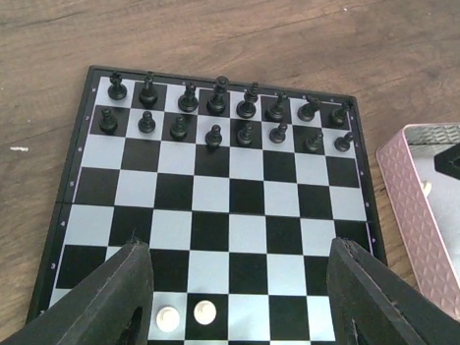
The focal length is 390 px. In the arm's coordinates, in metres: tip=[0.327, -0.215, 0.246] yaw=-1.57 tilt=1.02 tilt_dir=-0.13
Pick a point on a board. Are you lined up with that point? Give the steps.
Board: pixel (215, 196)
Where the gripper would land if lowered straight down: (181, 336)
Error right in the picture ≈ 0.021 m
Error up in the picture ≈ 0.109 m
Picture right, in the arm's axes = (cos(yaw), sin(yaw)) = (cos(-1.57), sin(-1.57)) = (0.001, -1.000)
Picture up, in the arm's axes = (-sin(yaw), cos(yaw)) = (1.000, 0.001)
Move = error right · picture right + error up · picture up = 0.021 · (0.001, -1.000) + 0.109 · (1.000, 0.001) = (0.109, -0.021) m
Goal = tip + move = (0.327, -0.215) + (0.109, -0.021) = (0.436, -0.236) m
Length of the move = √(0.109² + (-0.021)²) = 0.111 m
Lined up (within 0.02 m)? 0.111 ≥ 0.02, so no
